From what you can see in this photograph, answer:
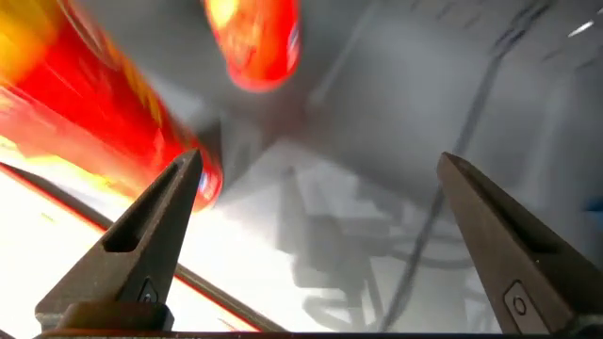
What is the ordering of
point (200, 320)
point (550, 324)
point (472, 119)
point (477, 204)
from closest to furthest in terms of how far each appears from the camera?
point (550, 324) → point (477, 204) → point (200, 320) → point (472, 119)

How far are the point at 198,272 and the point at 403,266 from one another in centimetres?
15.2

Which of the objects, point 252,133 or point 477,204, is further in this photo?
point 252,133

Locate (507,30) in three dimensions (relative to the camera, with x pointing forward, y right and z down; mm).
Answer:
(255, 169, -114)

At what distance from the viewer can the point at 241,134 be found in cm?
27.3

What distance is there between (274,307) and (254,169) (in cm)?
10.7

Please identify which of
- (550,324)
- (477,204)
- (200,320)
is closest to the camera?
(550,324)

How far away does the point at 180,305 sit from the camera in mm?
228

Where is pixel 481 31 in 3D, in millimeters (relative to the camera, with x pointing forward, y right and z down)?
(265, 154, -118)

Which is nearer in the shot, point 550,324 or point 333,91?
point 550,324

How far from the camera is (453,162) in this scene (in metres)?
0.108

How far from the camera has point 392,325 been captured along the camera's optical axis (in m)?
0.214

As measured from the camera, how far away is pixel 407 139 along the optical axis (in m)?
0.265

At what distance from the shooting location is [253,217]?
245 mm

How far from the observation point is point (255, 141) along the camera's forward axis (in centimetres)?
26.9

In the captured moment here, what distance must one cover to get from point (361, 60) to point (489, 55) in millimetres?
114

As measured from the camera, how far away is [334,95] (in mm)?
284

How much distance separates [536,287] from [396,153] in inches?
7.77

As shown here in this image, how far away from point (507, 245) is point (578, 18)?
0.245m

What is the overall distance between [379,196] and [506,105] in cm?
14.5

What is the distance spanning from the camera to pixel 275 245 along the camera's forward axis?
23.6cm

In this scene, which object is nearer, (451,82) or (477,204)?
(477,204)

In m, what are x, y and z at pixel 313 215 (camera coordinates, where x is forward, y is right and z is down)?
(0.243, 0.009, 0.036)
